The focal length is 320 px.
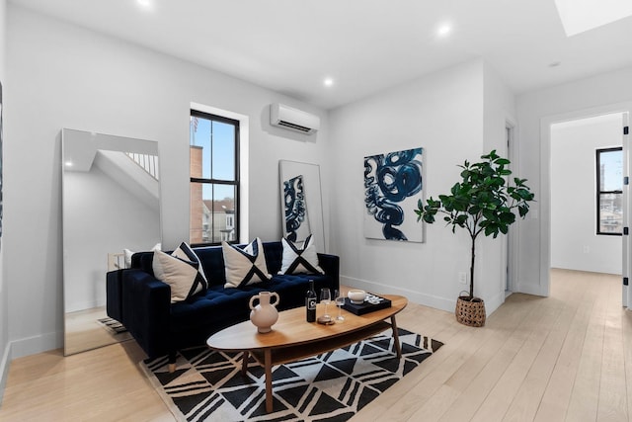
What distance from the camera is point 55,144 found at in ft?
8.69

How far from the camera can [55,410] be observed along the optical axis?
1863 mm

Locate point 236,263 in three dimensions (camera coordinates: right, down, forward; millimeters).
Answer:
(-782, 515, 3100)

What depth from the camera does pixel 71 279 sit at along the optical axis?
2645 mm

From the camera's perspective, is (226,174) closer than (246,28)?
No

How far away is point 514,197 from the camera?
10.6 ft

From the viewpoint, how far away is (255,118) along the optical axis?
3.99 m

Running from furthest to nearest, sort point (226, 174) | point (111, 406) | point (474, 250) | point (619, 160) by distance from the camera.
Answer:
1. point (619, 160)
2. point (226, 174)
3. point (474, 250)
4. point (111, 406)

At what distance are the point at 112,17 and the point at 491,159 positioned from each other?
3.63 metres

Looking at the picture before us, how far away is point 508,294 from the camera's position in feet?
13.9

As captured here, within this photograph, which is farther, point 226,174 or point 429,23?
point 226,174

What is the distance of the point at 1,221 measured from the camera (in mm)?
2146

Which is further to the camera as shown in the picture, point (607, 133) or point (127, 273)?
point (607, 133)

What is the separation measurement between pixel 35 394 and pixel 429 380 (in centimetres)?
259

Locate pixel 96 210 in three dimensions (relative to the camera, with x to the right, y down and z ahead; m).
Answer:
(-1.94, -0.01, 2.78)

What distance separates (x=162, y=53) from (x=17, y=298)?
8.34 ft

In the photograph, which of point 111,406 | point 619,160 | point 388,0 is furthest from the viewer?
point 619,160

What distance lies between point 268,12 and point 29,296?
9.93ft

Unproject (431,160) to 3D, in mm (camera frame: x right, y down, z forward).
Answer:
(1368, -599, 3746)

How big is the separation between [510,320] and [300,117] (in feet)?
11.4

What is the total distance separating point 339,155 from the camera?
4.82 m

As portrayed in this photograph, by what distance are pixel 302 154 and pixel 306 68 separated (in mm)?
1262

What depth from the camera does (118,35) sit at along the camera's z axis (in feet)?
9.52
